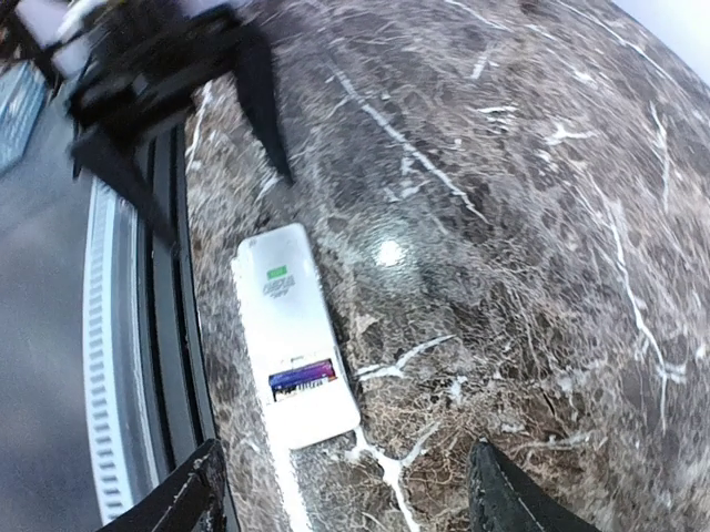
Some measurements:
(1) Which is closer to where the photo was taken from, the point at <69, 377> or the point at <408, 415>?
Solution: The point at <408, 415>
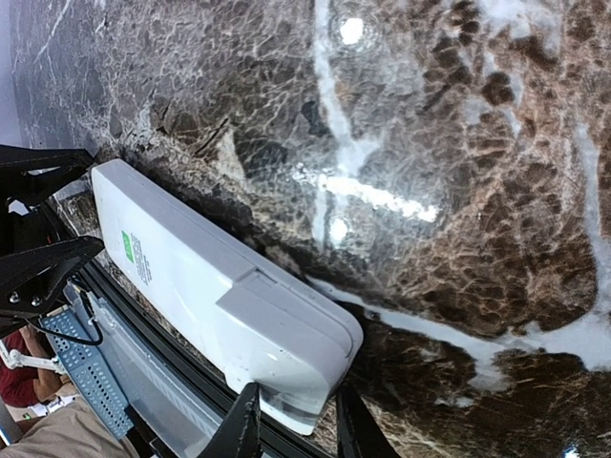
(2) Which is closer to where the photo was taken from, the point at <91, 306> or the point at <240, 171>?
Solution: The point at <240, 171>
